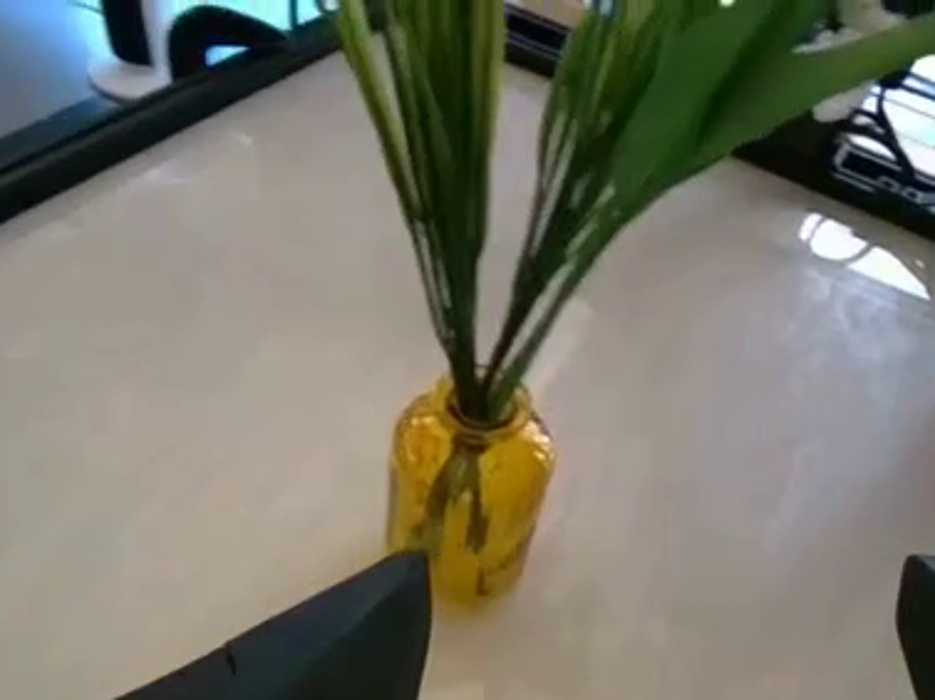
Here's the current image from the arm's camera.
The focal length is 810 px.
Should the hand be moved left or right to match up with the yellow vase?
left
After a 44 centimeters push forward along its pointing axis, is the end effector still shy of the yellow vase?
No
